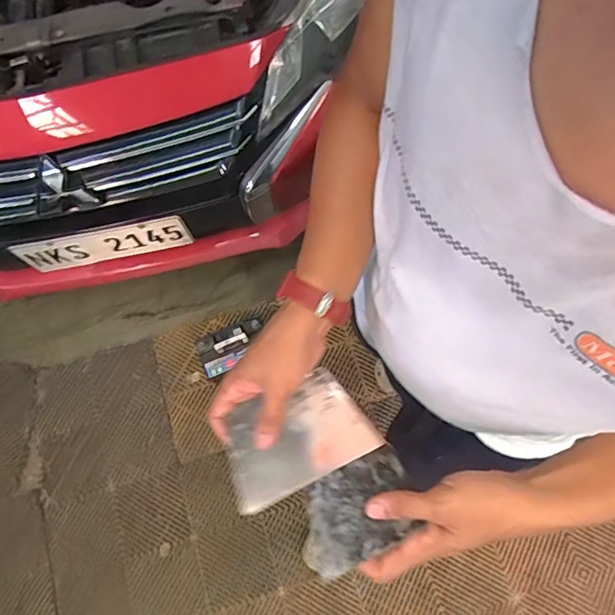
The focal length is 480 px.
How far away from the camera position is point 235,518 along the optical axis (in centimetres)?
137.5

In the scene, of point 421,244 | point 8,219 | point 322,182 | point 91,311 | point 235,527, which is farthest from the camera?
point 91,311

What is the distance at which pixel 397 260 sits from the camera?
420 millimetres

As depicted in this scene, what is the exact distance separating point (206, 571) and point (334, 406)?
1111 millimetres

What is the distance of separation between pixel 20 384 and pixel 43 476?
0.956 ft

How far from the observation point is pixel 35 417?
1.484 metres

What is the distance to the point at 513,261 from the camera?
290 mm

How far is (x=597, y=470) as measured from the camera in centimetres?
38.3

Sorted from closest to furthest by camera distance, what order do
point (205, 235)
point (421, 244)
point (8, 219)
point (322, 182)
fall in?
point (421, 244)
point (322, 182)
point (8, 219)
point (205, 235)

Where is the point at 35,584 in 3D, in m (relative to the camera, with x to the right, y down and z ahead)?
(-0.765, 0.779, 1.359)

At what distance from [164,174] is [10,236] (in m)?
0.368

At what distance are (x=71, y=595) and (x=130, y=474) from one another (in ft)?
1.133

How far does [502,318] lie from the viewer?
330 millimetres

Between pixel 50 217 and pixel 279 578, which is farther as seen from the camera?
pixel 279 578

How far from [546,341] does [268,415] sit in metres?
0.268

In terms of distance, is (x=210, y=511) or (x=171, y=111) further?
(x=210, y=511)

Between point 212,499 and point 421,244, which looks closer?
point 421,244

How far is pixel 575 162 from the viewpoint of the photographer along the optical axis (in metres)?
0.221

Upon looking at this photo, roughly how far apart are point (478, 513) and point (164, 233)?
0.951 meters

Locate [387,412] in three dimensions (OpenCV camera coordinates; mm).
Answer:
(240, 315, 1447)

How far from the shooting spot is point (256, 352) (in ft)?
1.543

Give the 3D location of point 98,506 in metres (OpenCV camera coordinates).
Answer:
(-0.609, 0.579, 1.403)

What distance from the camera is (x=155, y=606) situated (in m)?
1.327
